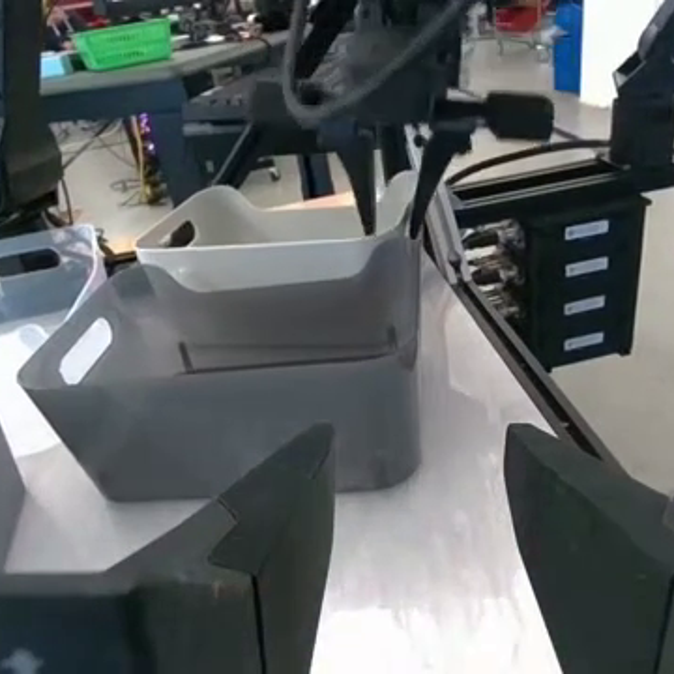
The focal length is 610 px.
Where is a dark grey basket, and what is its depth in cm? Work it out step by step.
Position in the image: (238, 390)
Opposite edges: (21, 381), (414, 362)
Span in pixels = sqrt((414 - 21)^2 + (381 - 362)^2) = 393 px
Real span ≈ 19.0 cm
Distance from the camera = focal length * real span / span in pixels = 610 * 19.0 / 393 = 29.5 cm
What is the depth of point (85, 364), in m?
0.338
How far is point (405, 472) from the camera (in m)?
0.307
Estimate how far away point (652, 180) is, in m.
0.590
